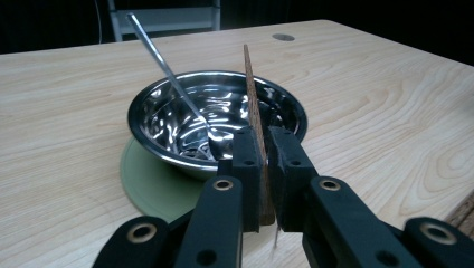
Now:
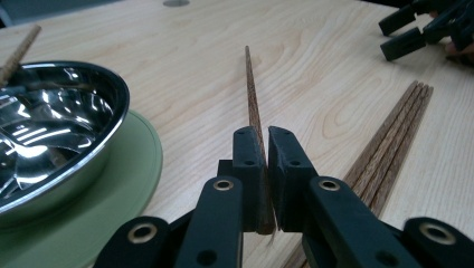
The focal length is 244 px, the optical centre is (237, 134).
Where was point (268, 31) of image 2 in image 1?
[371, 75]
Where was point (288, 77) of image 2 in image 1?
[397, 119]
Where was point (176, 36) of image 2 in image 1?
[290, 65]
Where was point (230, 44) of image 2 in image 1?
[339, 80]
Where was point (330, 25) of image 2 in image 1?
[429, 79]
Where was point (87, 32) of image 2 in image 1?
[217, 50]
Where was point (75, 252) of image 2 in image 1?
hidden
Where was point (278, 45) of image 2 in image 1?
[382, 89]
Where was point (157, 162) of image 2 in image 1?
hidden
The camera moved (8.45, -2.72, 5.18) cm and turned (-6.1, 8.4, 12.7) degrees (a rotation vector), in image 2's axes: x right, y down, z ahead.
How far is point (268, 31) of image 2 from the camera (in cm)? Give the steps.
In image 1: (371, 75)
Lens distortion: small
Corrected for the turn = (371, 75) rotated by (6.1, -8.4, -12.7) degrees = (314, 28)
Parallax in x = 314 - 268 = 46 px
Pixels from centre = 314 - 237 = 77 px
Depth = (focal length * move right - pixels from centre * move ahead) / parallax = (244 * 8.45 - 77 * 5.18) / 46 = (2061.8 - 398.86) / 46 = 1662.94 / 46 = 36.2 cm
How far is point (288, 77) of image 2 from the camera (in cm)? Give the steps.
In image 1: (397, 119)
Lens distortion: small
Corrected for the turn = (397, 119) rotated by (6.1, -8.4, -12.7) degrees = (343, 66)
Parallax in x = 343 - 288 = 55 px
Pixels from centre = 343 - 237 = 106 px
Depth = (focal length * move right - pixels from centre * move ahead) / parallax = (244 * 8.45 - 106 * 5.18) / 55 = (2061.8 - 549.08) / 55 = 1512.72 / 55 = 27.5 cm
